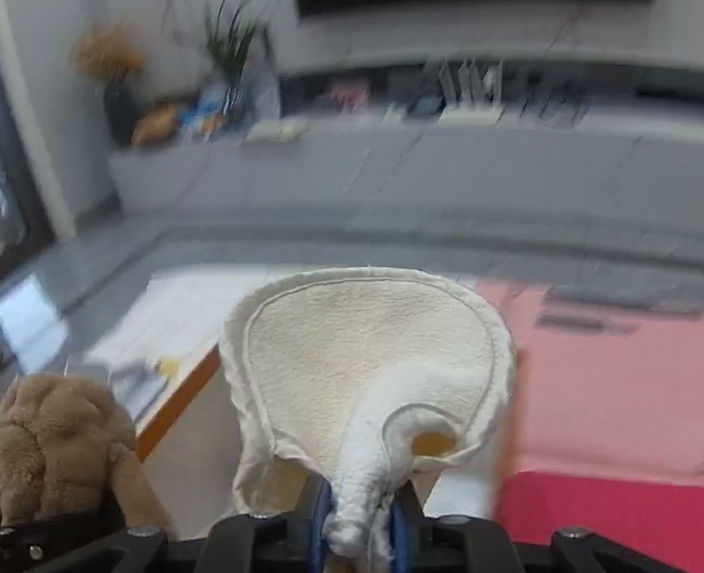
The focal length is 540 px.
How far does pixel column 76, row 263 lie from the point of view of this shot? Report lengths in m. Round it. Tell me briefly.
The camera sees pixel column 76, row 263 at a depth of 2.1 m.

Is there a pink mat in view?
Yes

Where in the image can you see a white round-edged cloth?
column 370, row 359

Checking: how far is pixel column 308, row 219 from pixel column 525, row 200? Report lengths in m. Round it. Tell me briefly.
Measured point to point, pixel column 308, row 219 and pixel column 525, row 200 are 0.8 m apart.

